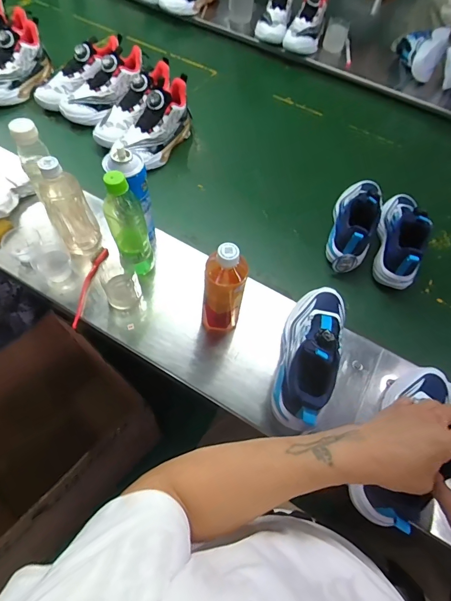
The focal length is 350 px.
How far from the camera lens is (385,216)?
746 mm

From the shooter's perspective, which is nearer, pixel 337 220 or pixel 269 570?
pixel 269 570

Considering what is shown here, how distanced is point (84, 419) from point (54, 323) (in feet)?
1.800

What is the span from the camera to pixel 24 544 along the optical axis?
69.1 cm

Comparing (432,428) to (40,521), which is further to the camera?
(40,521)

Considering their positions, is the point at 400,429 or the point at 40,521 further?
the point at 40,521

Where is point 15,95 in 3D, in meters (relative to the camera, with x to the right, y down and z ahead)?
(-0.537, -0.522, 0.892)

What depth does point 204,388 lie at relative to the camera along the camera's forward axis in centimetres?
56.4

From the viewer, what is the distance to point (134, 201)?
1.721 feet

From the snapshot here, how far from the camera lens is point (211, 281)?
49.5 centimetres

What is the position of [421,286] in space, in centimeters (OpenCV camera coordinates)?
(37.8, -2.7, 67.7)

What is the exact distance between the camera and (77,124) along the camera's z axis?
0.875 meters

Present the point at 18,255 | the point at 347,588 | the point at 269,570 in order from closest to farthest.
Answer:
the point at 269,570 → the point at 347,588 → the point at 18,255

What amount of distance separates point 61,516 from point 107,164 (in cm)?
70.2

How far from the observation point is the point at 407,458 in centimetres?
36.4

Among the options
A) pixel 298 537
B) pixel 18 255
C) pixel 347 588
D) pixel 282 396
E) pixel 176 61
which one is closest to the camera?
pixel 347 588

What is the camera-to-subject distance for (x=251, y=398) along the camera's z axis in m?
0.559

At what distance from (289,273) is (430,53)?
889mm

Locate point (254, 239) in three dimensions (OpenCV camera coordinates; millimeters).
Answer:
(61, -130, 743)

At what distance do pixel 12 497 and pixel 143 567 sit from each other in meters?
1.205

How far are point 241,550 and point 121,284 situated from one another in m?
0.436

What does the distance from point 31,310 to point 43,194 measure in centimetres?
64.6

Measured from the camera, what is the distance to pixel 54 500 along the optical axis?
0.714 meters
